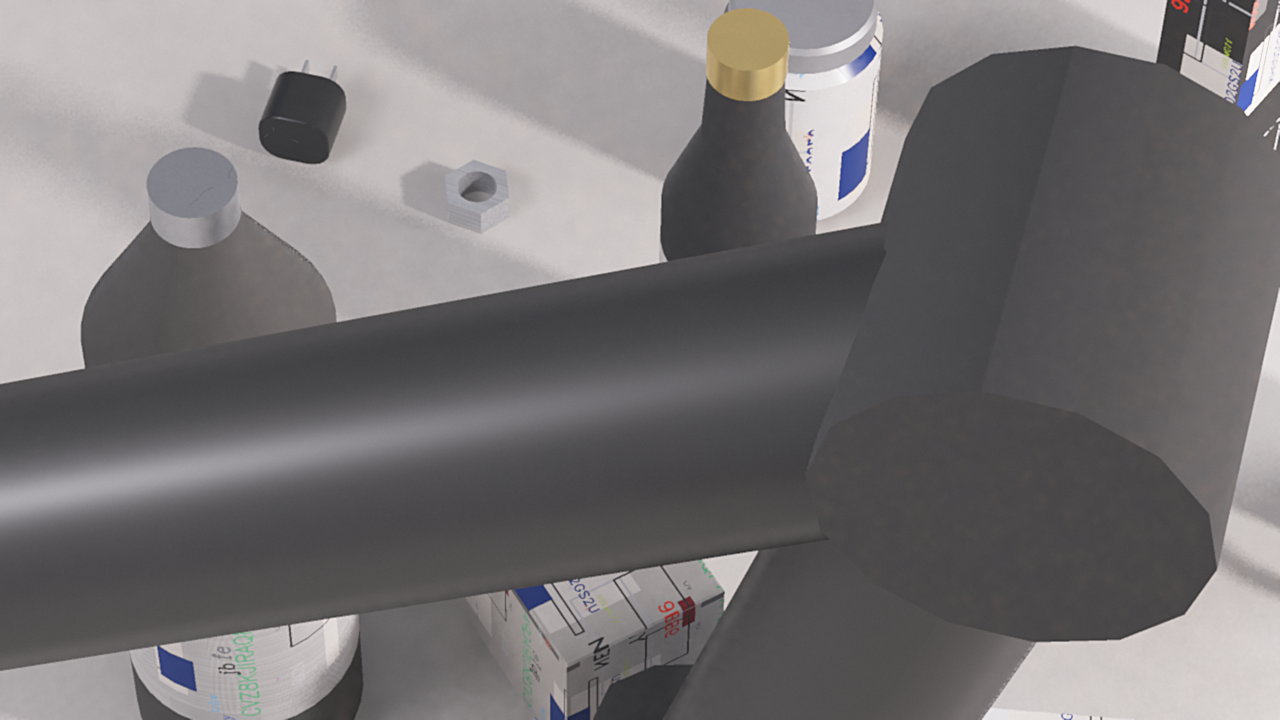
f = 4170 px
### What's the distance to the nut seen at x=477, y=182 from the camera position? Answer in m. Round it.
About 1.8 meters.

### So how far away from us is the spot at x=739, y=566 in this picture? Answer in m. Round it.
About 1.7 meters.

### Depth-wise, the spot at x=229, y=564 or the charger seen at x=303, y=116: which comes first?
The spot at x=229, y=564.

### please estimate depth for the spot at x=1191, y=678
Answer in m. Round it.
About 1.6 meters.

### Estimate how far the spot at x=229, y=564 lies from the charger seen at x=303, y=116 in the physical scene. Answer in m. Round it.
About 0.6 meters.

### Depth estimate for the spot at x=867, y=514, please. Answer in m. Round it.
About 1.1 meters.

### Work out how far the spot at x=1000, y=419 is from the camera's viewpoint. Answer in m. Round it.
About 1.0 meters.

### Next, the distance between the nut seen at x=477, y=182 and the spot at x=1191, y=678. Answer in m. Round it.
About 0.4 meters.

